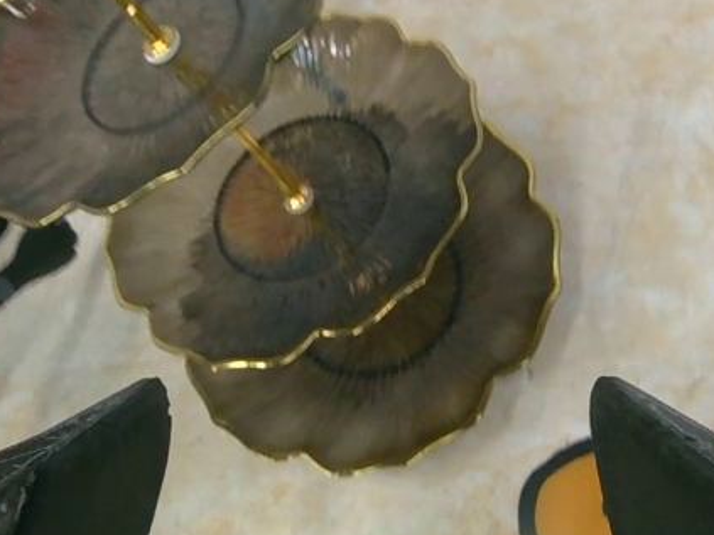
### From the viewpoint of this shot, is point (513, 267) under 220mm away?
nope

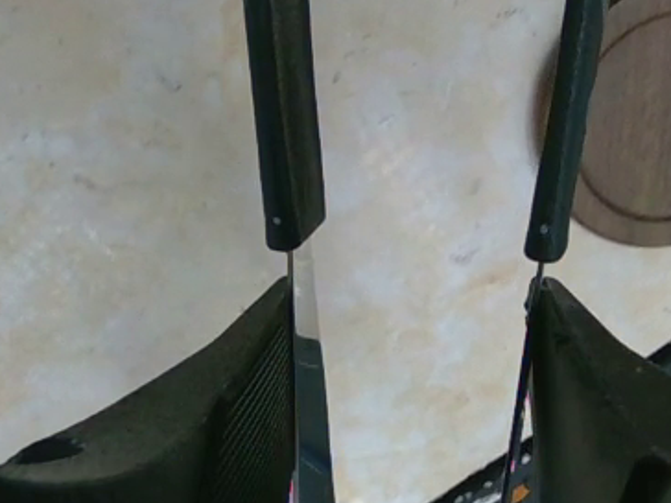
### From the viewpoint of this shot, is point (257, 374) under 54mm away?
nope

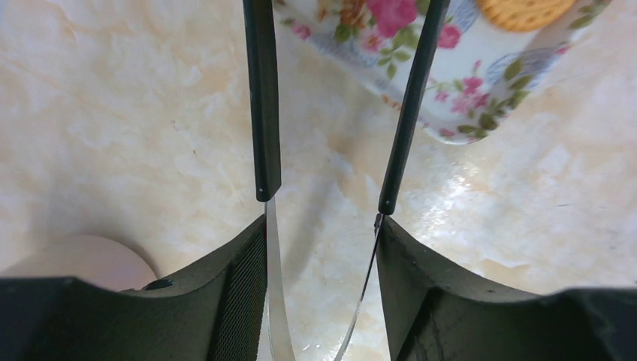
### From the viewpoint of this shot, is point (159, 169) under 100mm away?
nope

